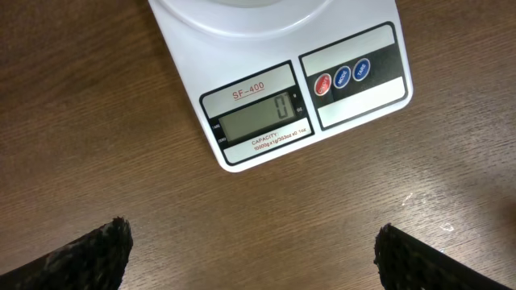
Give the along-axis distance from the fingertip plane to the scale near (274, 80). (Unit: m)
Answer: I'd say 0.111 meters.
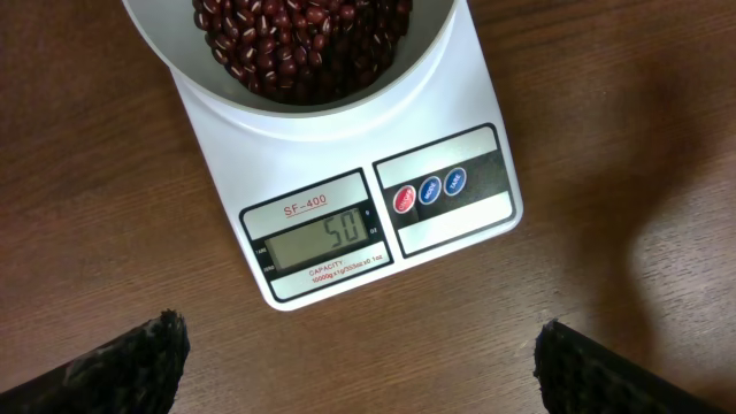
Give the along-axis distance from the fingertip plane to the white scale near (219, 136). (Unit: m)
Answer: I'd say 0.111 meters.
